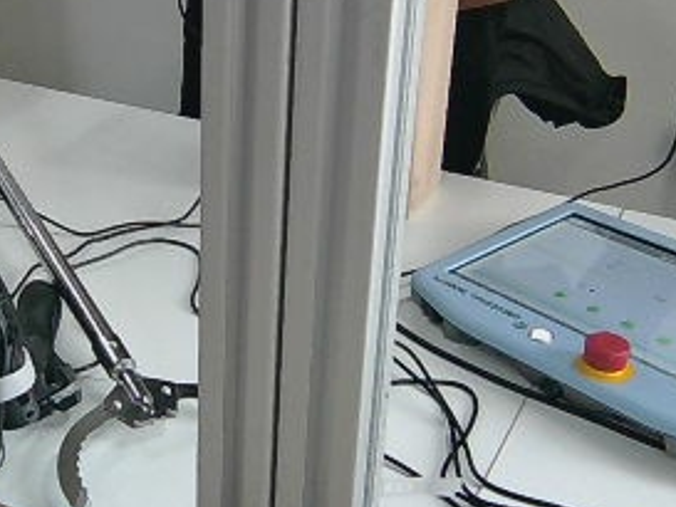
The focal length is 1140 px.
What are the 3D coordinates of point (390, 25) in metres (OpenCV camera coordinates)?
(0.015, -0.064, 0.323)

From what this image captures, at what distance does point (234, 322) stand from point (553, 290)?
1.763 feet

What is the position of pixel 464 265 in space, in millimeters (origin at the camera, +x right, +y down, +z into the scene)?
(97, 9, 919)

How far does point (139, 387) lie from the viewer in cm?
76.0

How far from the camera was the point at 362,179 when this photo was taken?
347mm

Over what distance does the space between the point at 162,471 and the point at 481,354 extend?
268 millimetres

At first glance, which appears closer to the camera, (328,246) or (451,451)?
(328,246)

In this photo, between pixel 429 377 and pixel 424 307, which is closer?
pixel 429 377

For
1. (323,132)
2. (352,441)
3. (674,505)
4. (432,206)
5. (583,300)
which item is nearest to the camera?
(323,132)

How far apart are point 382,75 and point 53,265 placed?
1.887ft

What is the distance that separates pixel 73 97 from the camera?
128.3 cm

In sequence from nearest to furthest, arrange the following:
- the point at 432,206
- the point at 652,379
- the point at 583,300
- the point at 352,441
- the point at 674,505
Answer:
the point at 352,441 → the point at 674,505 → the point at 652,379 → the point at 583,300 → the point at 432,206

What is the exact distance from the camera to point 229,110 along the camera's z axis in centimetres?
35.6

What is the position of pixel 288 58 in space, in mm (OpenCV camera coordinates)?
(-15, -59, 341)

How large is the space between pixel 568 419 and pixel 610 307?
111mm

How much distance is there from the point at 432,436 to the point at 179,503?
0.587 ft

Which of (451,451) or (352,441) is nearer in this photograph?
(352,441)

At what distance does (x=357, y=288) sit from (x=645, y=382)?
1.553 ft

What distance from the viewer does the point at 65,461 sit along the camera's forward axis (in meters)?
0.695

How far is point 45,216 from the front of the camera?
101.7 cm

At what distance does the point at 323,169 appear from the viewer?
0.353 m

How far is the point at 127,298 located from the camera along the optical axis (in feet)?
2.946

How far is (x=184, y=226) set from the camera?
1015mm
